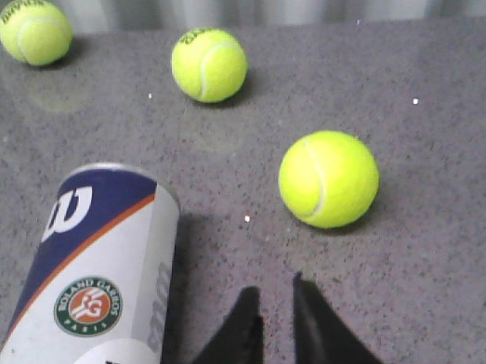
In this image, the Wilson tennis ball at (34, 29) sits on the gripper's left.
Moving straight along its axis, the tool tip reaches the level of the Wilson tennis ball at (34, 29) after 0.375 metres.
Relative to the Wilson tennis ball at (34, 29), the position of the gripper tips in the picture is lower.
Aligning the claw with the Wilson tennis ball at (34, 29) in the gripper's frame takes 0.234 metres left and 0.062 metres up.
